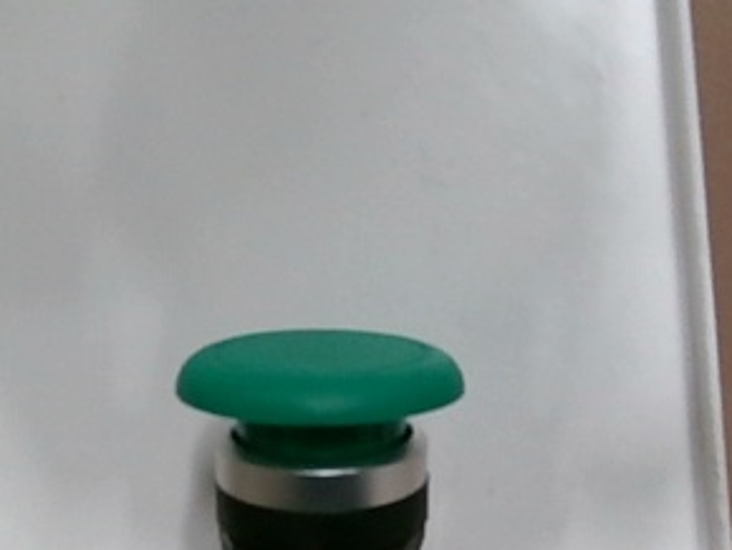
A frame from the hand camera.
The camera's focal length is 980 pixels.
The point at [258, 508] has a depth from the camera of 13 centimetres.
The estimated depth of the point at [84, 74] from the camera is 17 centimetres.
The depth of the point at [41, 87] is 17 centimetres.
